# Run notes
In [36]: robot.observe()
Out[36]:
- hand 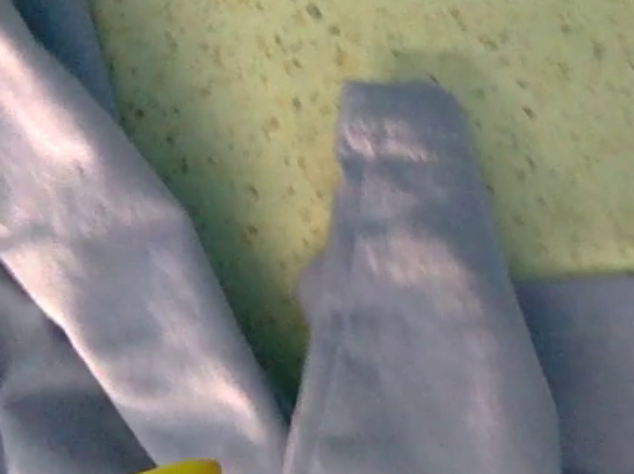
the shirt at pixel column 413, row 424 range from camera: 0.158 m
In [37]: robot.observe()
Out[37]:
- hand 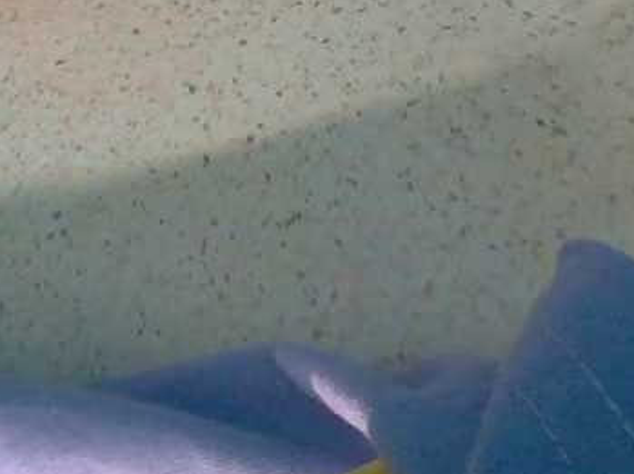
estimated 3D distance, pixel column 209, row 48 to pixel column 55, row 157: 0.082 m
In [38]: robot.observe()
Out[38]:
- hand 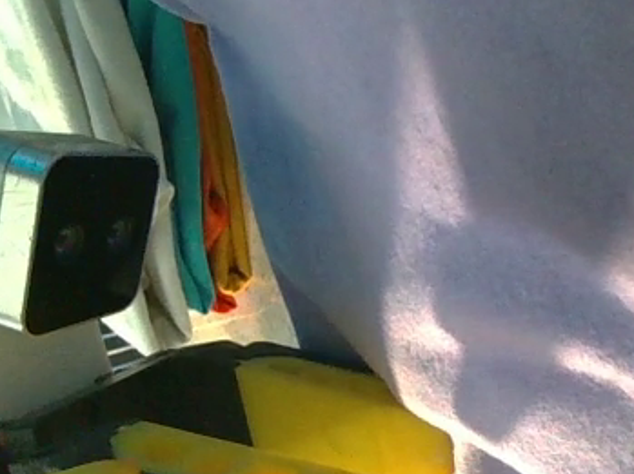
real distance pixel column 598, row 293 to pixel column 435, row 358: 0.053 m
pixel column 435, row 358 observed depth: 0.155 m
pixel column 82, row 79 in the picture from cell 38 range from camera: 0.298 m
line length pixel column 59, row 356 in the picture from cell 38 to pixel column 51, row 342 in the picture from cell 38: 0.004 m
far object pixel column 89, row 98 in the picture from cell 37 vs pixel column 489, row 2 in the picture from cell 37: Pixel column 89, row 98 in the picture from cell 37
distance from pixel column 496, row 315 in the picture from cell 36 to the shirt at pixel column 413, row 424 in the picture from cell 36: 0.031 m
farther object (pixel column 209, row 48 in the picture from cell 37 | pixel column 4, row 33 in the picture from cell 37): Pixel column 4, row 33 in the picture from cell 37
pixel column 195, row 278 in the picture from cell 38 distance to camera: 0.353 m
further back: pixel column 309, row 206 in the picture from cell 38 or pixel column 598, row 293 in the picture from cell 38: Pixel column 309, row 206 in the picture from cell 38
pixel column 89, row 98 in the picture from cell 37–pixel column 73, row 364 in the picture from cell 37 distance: 0.111 m
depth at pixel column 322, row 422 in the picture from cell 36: 0.162 m
